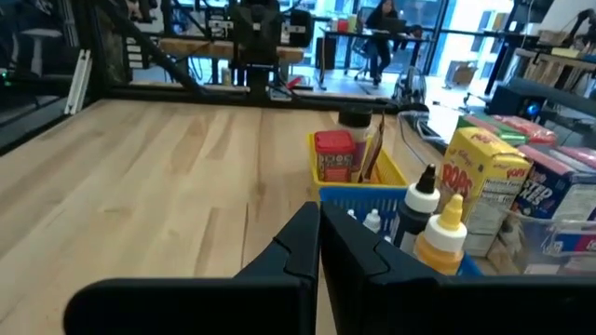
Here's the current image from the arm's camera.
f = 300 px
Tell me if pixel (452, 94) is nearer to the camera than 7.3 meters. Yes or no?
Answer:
yes
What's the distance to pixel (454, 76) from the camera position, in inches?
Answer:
177.0 inches
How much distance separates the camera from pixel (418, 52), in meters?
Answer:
3.933 meters
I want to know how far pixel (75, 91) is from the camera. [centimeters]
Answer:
61.3 centimeters
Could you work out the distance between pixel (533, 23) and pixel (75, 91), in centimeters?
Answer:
416.7 centimeters
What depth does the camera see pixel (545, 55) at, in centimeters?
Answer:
281.2 centimeters
